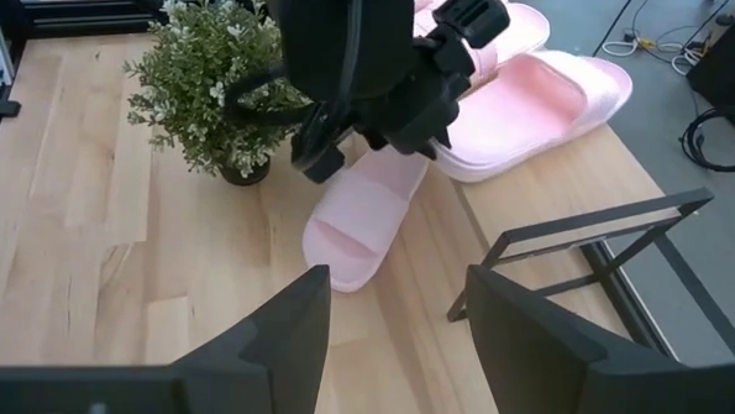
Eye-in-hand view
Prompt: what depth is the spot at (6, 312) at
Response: Approx. 41.3 cm

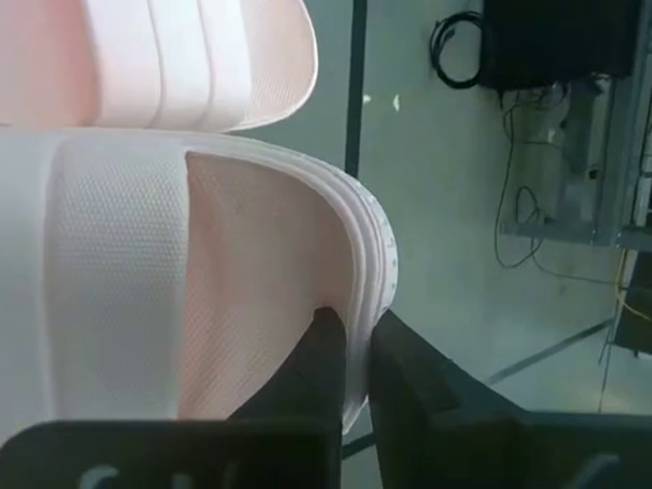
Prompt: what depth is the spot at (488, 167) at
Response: Approx. 230.8 cm

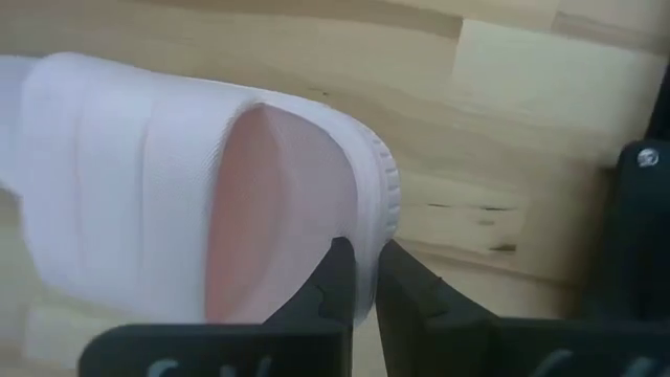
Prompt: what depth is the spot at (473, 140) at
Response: Approx. 19.8 cm

